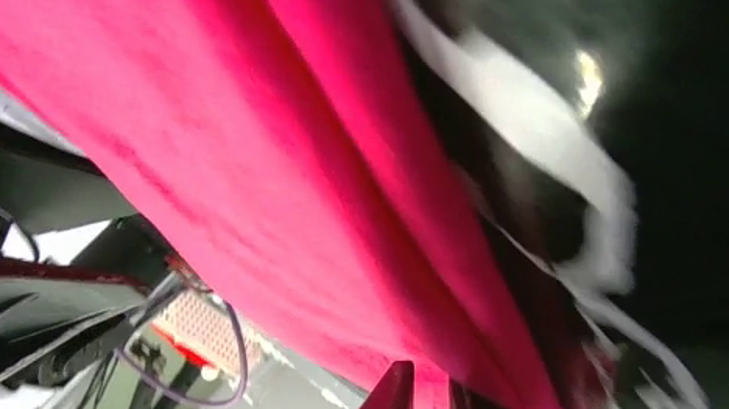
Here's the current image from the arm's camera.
[request] Exercise: find the lateral displacement from the fingertips to the pink cloth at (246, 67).
a. 0.02 m left
b. 0.02 m right
[reply] a
